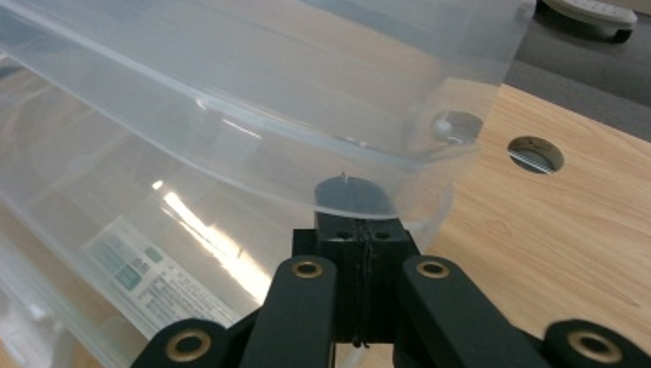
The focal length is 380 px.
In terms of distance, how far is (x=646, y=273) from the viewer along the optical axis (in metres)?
0.285

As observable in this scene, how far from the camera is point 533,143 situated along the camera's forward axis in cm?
37.3

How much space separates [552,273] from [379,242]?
26.3 centimetres

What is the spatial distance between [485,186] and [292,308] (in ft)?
1.028

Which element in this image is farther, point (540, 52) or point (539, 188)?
point (540, 52)

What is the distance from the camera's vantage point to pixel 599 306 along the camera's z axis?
0.270 meters

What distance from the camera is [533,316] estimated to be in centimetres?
26.5

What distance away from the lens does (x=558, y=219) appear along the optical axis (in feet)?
1.036

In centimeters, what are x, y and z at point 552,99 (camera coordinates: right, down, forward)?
(78.7, -29.1, 132.5)

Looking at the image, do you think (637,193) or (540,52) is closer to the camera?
(637,193)

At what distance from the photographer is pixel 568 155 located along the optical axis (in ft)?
1.186

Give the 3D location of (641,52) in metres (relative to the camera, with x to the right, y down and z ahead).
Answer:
(1.214, -0.504, 1.485)

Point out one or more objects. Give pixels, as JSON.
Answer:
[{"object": "lid", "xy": [250, 87]}]

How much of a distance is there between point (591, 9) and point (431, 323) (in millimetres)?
1925

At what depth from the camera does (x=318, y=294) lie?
67 mm

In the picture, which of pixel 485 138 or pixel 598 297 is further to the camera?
pixel 485 138

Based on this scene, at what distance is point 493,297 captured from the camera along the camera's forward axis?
0.900ft

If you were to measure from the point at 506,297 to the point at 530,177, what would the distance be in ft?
0.410
